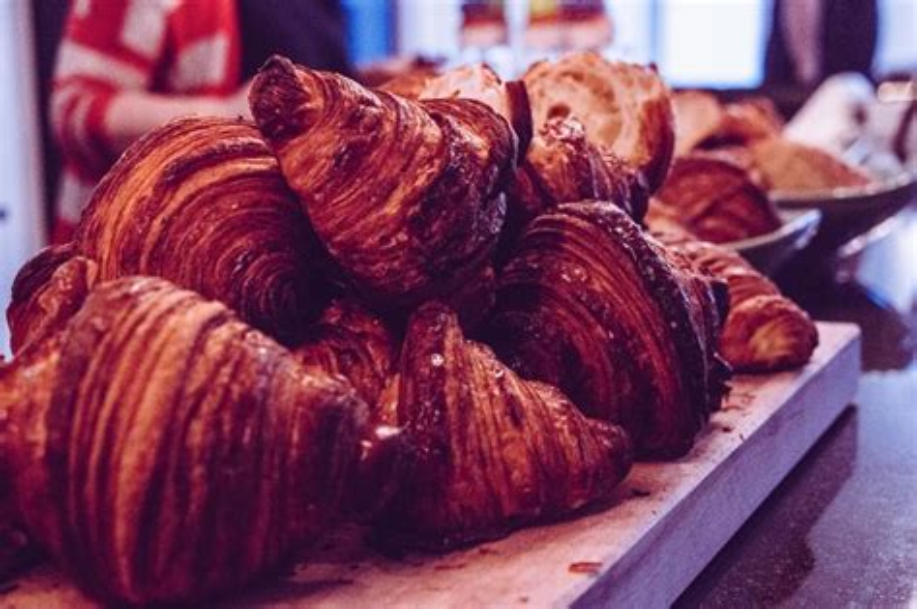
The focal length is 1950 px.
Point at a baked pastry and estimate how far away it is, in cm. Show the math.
Pixel: (389, 178)
Edge pixels: (258, 76), (490, 258)
Apparent size = √((490 − 258)² + (258 − 76)²) = 295 px
True size ≈ 11.5 cm
Distance from the camera = focal length × true size / apparent size = 1950 × 11.5 / 295 = 76.0 cm
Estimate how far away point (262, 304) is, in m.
0.779
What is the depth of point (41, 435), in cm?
67.7
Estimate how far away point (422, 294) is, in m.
0.785
